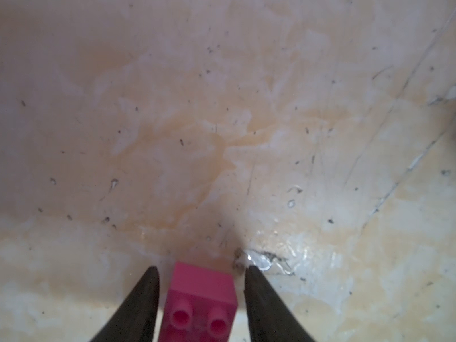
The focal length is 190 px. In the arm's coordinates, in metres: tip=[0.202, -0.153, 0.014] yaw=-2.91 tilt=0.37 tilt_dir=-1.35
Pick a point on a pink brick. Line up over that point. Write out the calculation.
Pink brick: at (200, 295)
Where the gripper would land: (200, 277)
Offset right in the picture ≈ 0.000 m
Offset up in the picture ≈ 0.000 m
Picture right, in the arm's axes = (cos(yaw), sin(yaw)) = (cos(-2.91), sin(-2.91)) = (-0.973, -0.230)
Picture up, in the arm's axes = (-sin(yaw), cos(yaw)) = (0.230, -0.973)
Move = offset right × picture right + offset up × picture up = 0.000 × (-0.973, -0.230) + 0.000 × (0.230, -0.973) = (0.000, 0.000) m
New position = tip + move = (0.202, -0.153) + (0.000, 0.000) = (0.202, -0.153) m
Length of the move = √(0.000² + 0.000²) = 0.000 m
Already lined up (within 0.02 m)? 0.000 < 0.02, so yes
